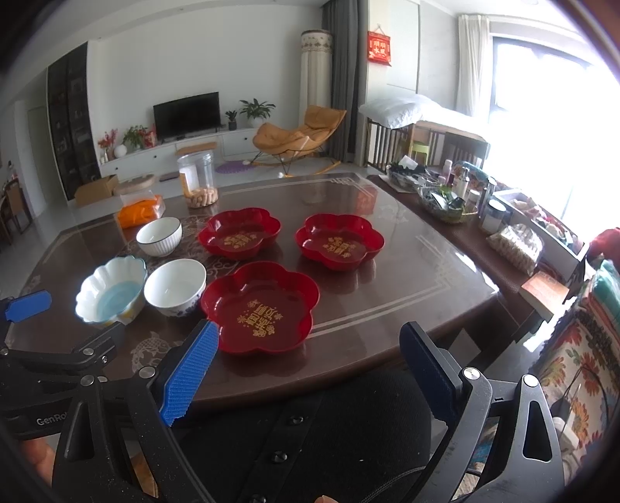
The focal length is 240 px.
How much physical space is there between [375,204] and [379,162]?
1.99 m

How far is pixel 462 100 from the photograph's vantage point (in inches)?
85.80

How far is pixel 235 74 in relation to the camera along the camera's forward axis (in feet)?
7.35

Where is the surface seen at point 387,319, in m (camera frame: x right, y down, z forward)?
(0.131, 0.102, 0.362)

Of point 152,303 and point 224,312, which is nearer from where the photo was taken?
point 152,303

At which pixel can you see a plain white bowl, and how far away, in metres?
(174,286), 0.373 metres

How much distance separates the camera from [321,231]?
54.2cm

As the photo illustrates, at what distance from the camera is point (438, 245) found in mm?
526

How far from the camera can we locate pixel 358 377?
0.30 meters

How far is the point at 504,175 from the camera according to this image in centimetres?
205.9

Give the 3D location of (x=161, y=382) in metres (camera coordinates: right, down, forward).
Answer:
(-0.052, 0.046, 0.066)

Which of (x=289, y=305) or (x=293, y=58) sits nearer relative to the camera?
(x=289, y=305)

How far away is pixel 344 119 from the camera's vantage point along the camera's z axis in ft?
7.82

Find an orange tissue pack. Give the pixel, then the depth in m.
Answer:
(140,212), 0.579 m

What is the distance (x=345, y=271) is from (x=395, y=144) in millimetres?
2247

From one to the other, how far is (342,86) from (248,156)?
4.646ft

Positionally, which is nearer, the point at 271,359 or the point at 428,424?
the point at 428,424

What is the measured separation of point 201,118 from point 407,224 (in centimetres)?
292.3

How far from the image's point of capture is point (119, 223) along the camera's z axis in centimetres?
61.1
